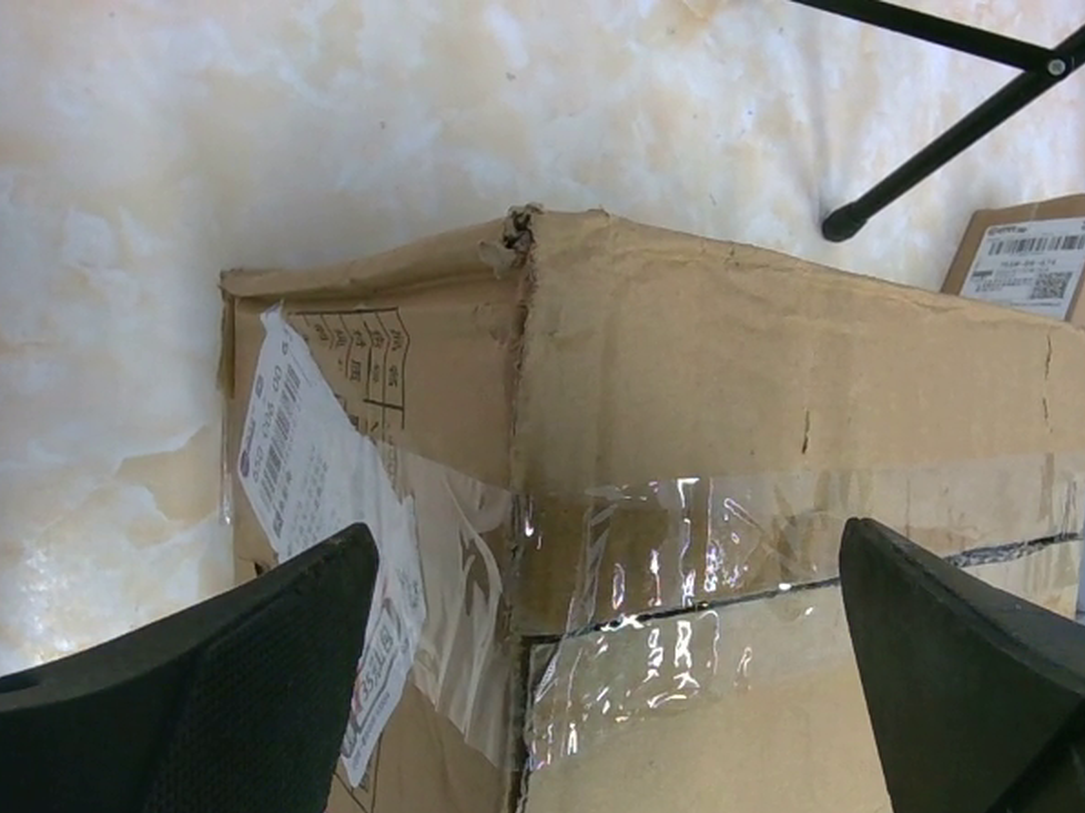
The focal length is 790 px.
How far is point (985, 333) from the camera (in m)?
0.221
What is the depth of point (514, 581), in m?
0.124
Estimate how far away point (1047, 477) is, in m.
0.255
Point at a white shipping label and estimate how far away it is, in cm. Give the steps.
Pixel: (1031, 259)
Opposite edges: (979, 245), (1084, 269)
Size in pixels = sqrt((1084 - 979)**2 + (269 - 245)**2) = 108 px
Real size ~ 7.5 cm
Distance from the camera = focal length * real size / size in pixels = 790 * 7.5 / 108 = 54.9 cm
